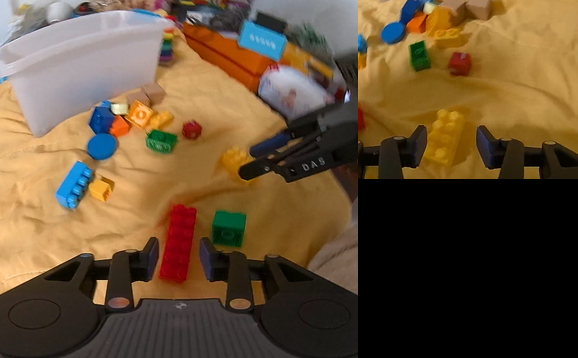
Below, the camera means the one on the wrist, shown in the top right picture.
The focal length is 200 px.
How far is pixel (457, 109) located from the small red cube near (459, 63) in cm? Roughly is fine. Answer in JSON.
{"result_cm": 5}
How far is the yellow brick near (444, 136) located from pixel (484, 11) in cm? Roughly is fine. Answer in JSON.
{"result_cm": 17}
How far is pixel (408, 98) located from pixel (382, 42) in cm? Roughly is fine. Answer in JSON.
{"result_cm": 11}
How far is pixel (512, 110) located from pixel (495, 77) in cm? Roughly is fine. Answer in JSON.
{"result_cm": 4}
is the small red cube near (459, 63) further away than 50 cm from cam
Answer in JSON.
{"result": false}
